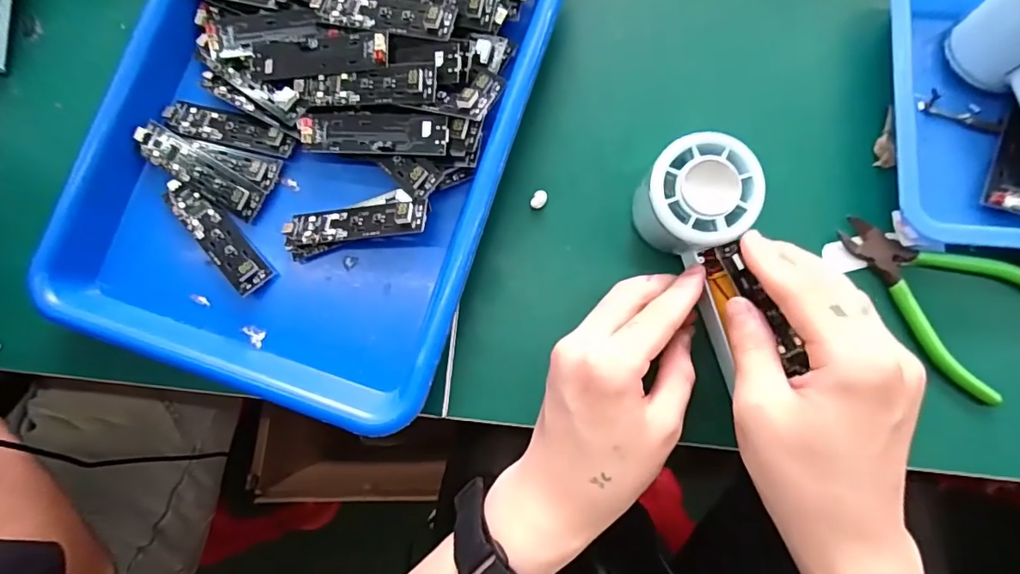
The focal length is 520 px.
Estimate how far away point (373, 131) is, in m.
0.315
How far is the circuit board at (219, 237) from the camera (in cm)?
32.7
